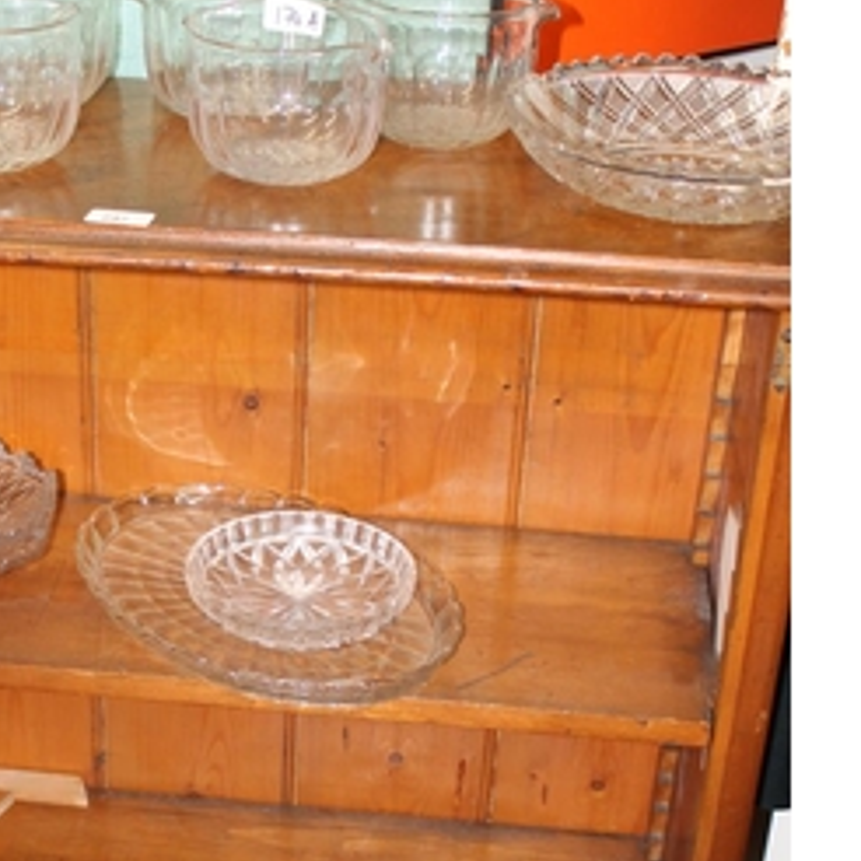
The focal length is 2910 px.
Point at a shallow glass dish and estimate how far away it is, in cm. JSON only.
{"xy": [215, 652], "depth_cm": 229.6}
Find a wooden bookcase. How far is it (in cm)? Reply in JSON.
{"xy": [236, 838], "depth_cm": 262.8}
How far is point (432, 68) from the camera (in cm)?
217.6
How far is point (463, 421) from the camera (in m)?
2.40
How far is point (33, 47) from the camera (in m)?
2.11
